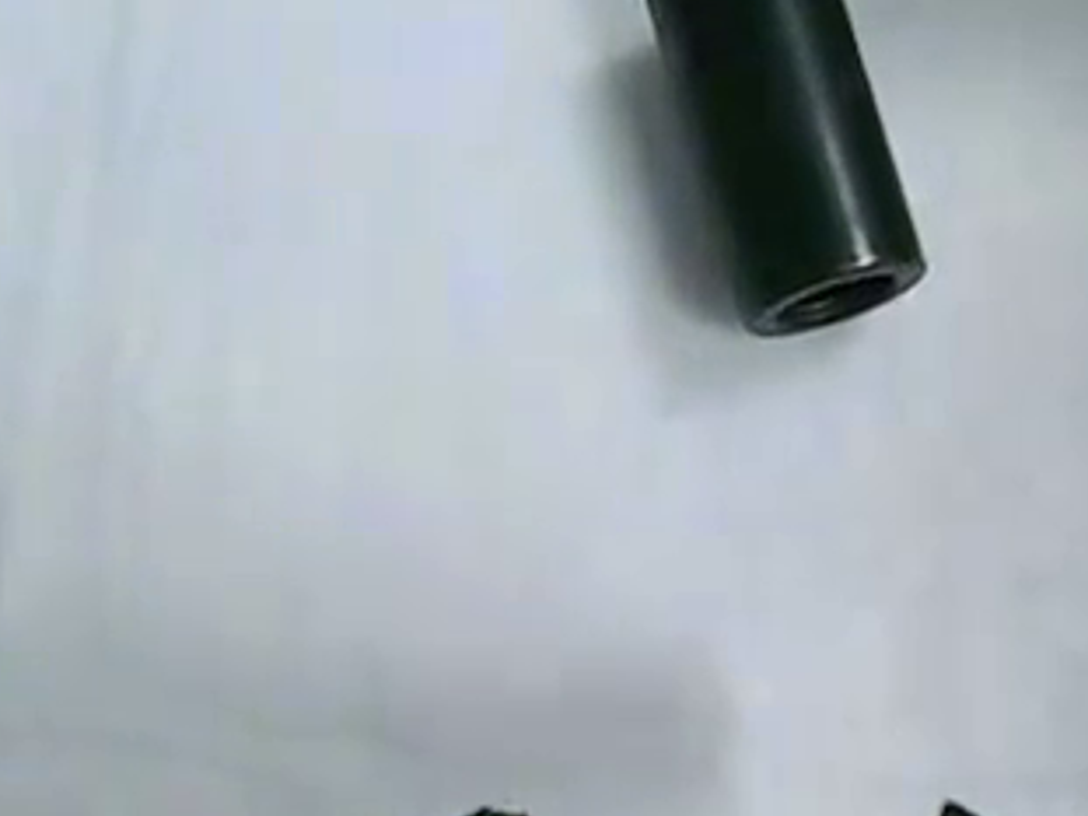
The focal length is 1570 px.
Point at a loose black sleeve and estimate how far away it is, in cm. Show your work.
Location: (781, 120)
Endpoints: (693, 151), (874, 94)
Size in the image = √((874 - 693)² + (151 - 94)²) = 190 px
Actual size ≈ 1.9 cm
Distance = focal length · actual size / size in the image = 1570 · 1.9 / 190 = 15.7 cm
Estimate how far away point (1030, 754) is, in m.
0.163
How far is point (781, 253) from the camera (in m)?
0.154
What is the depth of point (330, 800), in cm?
16.4
